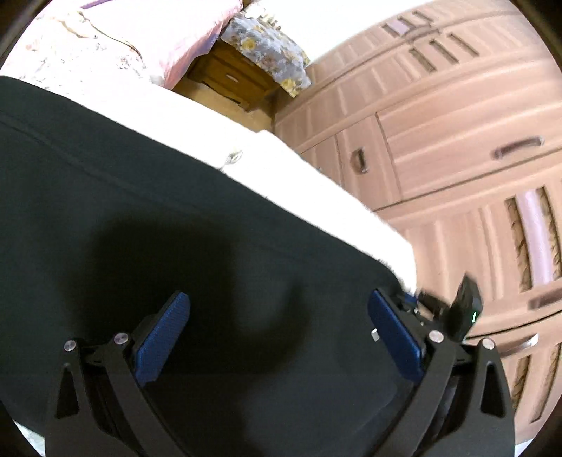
3D distance between point (179, 211) and point (210, 210) (millimetres) ... 21
dist point (175, 284) to point (182, 242) (millimetres) ... 24
line length point (399, 135) to point (462, 177) (millimetres) ... 279
shallower of point (198, 226) and point (462, 177) ... point (198, 226)
point (399, 135) distance from viewpoint (millimetres) ... 628
deeper object, point (210, 210) vs point (175, 284) ... point (210, 210)
